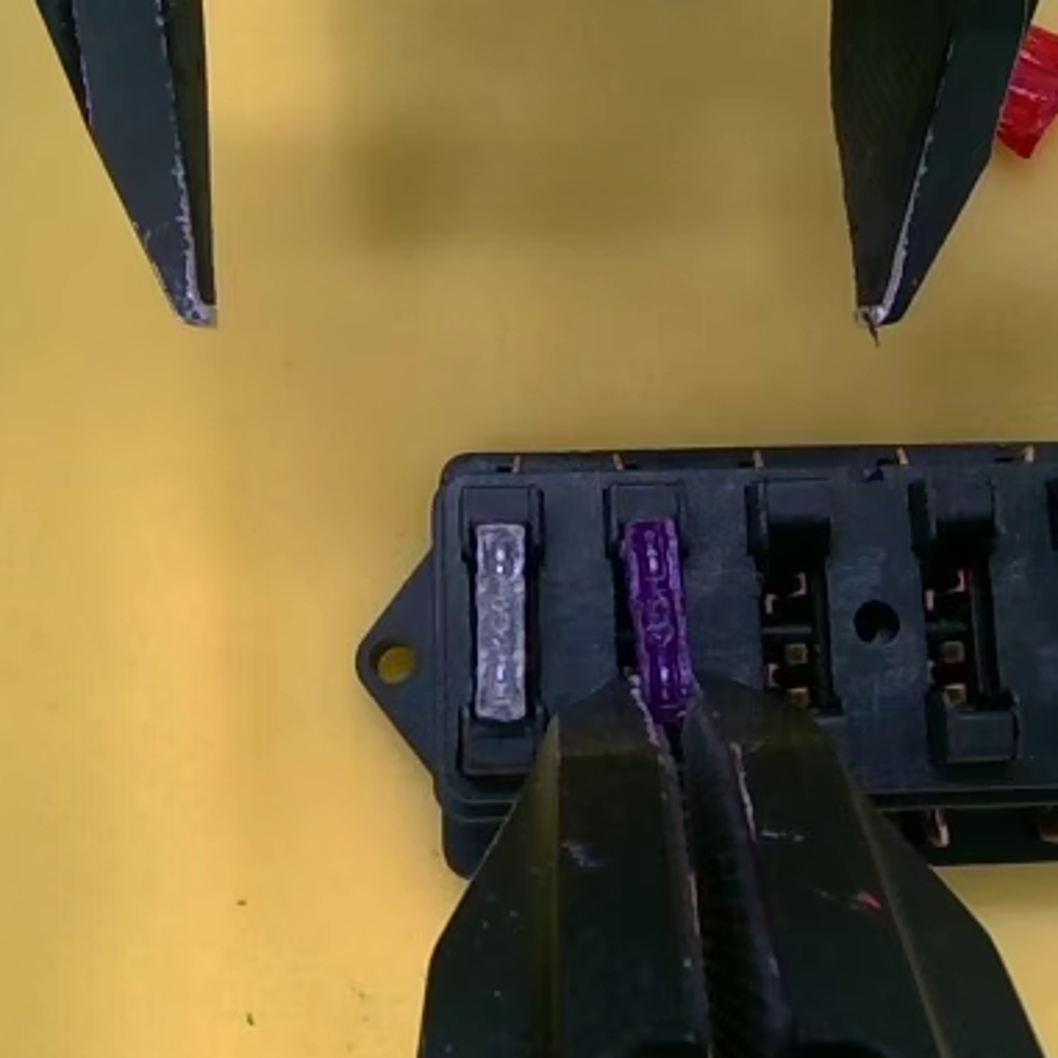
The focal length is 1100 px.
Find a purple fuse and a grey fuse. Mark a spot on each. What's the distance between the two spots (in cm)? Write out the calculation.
Purple fuse: at (648, 587), depth ≈ 10.8 cm
Grey fuse: at (506, 623), depth ≈ 10.6 cm
Offset in the image plane ≈ 1.4 cm
Depth offset = 10.8 − 10.6 = 0.2 cm
Straight-line distance = √(offset in the image plane² + depth offset²) = √(1.4² + 0.2²) = 1.4 cm
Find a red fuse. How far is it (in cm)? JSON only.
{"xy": [1034, 90], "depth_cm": 14.8}
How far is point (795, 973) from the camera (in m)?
0.061
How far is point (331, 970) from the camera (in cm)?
12.3
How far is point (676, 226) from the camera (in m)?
0.145
